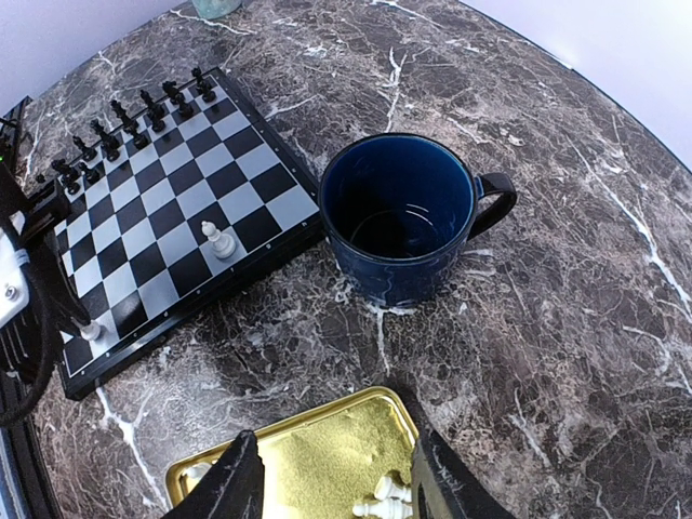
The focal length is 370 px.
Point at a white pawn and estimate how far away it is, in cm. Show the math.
Pixel: (222, 242)
Endpoints: (211, 223), (229, 255)
Size in pixels = sqrt((229 - 211)**2 + (255 - 223)**2) = 37 px
Real size ~ 2.8 cm
Depth = focal length * real size / size in pixels = 370 * 2.8 / 37 = 28.0 cm
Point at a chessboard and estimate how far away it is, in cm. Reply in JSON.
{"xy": [143, 267], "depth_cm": 28.1}
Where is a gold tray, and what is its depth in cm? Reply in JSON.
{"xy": [325, 456], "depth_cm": 21.7}
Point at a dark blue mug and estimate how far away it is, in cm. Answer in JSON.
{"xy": [400, 197], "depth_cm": 26.2}
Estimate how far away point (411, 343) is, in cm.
24.6
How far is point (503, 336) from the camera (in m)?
0.24
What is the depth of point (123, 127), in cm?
36.1
